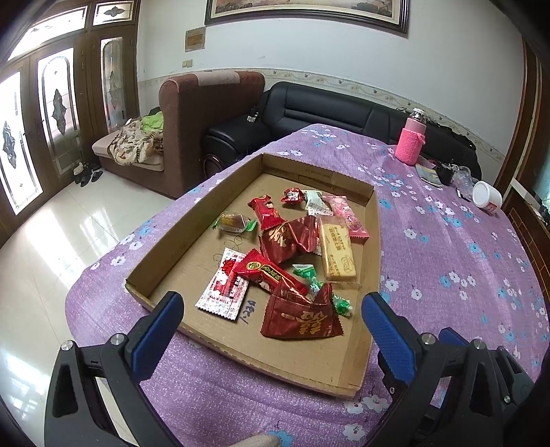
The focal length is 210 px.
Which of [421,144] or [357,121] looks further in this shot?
[357,121]

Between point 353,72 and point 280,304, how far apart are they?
1.860 metres

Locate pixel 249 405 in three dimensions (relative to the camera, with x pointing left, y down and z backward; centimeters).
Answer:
(1.8, 13.0, -11.8)

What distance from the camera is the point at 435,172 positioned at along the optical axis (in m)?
0.520

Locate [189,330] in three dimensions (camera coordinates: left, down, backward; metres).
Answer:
(0.061, 0.072, -0.132)

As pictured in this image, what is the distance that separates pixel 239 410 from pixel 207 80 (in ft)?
4.934

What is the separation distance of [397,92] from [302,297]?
72.77 inches

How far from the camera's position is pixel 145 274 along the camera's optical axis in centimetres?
17.4

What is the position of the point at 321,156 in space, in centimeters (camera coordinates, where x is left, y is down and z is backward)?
(-11.3, -17.5, -46.8)

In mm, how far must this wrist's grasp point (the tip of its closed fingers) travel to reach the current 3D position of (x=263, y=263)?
76

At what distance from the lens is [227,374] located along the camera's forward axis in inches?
5.24

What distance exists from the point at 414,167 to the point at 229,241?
2.056 feet

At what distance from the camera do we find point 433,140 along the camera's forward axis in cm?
112.9

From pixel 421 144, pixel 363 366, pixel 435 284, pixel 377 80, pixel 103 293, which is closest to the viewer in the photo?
pixel 363 366

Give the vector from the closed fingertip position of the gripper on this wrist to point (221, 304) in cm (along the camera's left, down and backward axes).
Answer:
(4.7, 3.1, -5.0)

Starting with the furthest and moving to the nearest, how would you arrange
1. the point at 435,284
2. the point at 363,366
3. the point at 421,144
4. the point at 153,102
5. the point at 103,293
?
the point at 153,102, the point at 421,144, the point at 435,284, the point at 103,293, the point at 363,366

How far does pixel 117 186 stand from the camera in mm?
1694

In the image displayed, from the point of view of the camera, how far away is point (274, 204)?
1.007 ft

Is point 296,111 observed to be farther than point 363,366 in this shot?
Yes

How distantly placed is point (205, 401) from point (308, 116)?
1.682 meters

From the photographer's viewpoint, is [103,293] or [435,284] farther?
[435,284]

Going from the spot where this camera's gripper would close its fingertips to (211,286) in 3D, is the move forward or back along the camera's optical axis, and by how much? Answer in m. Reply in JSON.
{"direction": "forward", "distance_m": 0.060}

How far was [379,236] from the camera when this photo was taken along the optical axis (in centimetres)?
23.1

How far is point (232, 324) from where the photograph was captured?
17.3cm

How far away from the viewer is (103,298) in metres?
0.160

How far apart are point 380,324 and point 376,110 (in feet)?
5.382

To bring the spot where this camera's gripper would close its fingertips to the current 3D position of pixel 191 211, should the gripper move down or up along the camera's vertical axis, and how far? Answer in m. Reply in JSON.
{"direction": "up", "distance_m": 0.057}
